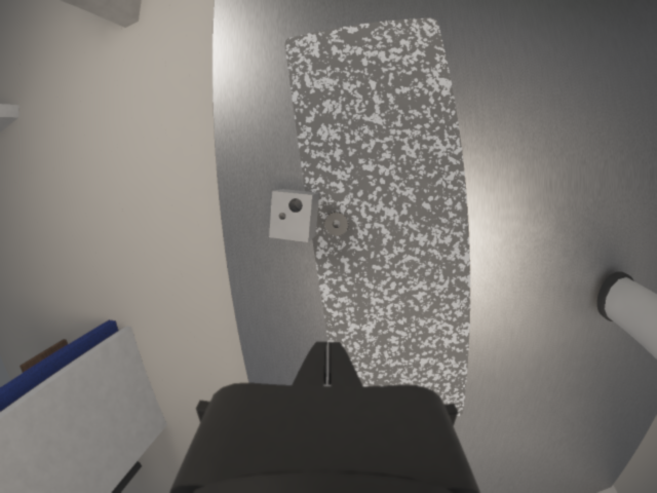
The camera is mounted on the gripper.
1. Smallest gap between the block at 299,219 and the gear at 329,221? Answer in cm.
1.2 centimetres
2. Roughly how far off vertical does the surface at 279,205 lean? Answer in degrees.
90°
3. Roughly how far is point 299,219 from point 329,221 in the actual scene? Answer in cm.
5.3 centimetres
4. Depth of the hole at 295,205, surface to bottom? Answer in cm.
3.4 centimetres
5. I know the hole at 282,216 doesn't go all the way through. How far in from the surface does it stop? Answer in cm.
1.5 centimetres
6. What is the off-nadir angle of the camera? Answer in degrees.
16°
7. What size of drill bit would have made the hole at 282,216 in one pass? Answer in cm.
1.0 centimetres
